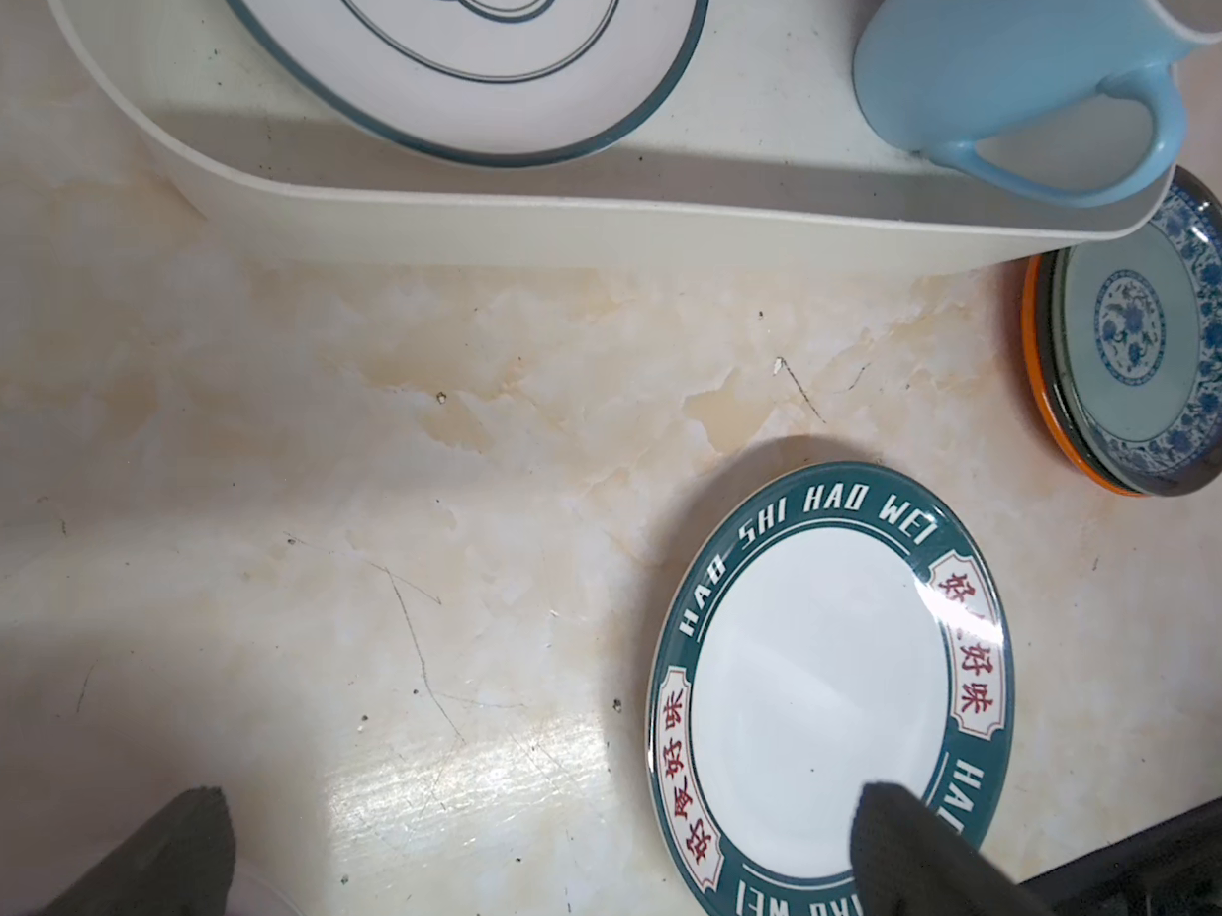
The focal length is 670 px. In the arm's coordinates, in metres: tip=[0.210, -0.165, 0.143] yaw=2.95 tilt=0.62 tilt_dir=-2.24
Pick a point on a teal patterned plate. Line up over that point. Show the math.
Teal patterned plate: pixel (832, 675)
Going straight down, the gripper lands at: (395, 653)
Offset right in the picture ≈ 0.181 m
Offset up in the picture ≈ -0.021 m
Picture right, in the arm's axes = (cos(yaw), sin(yaw)) = (cos(2.95), sin(2.95)) = (-0.982, 0.190)
Picture up, in the arm's axes = (-sin(yaw), cos(yaw)) = (-0.190, -0.982)
Move = offset right × picture right + offset up × picture up = 0.181 × (-0.982, 0.190) + (-0.021) × (-0.190, -0.982) = (-0.174, 0.055) m
Goal = tip + move = (0.210, -0.165) + (-0.174, 0.055) = (0.036, -0.110) m
Distance to move = √((-0.174)² + 0.055²) = 0.182 m
Already lined up (within 0.02 m)? 0.182 ≥ 0.02, so no
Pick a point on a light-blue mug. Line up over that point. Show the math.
Light-blue mug: pixel (1056, 3)
Going straight down, the gripper lands at: (395, 653)
Offset right in the picture ≈ 0.195 m
Offset up in the picture ≈ 0.195 m
Picture right, in the arm's axes = (cos(yaw), sin(yaw)) = (cos(2.95), sin(2.95)) = (-0.982, 0.190)
Picture up, in the arm's axes = (-sin(yaw), cos(yaw)) = (-0.190, -0.982)
Move = offset right × picture right + offset up × picture up = 0.195 × (-0.982, 0.190) + 0.195 × (-0.190, -0.982) = (-0.229, -0.154) m
Goal = tip + move = (0.210, -0.165) + (-0.229, -0.154) = (-0.019, -0.319) m
Distance to move = √((-0.229)² + (-0.154)²) = 0.276 m
Already lined up (within 0.02 m)? 0.276 ≥ 0.02, so no
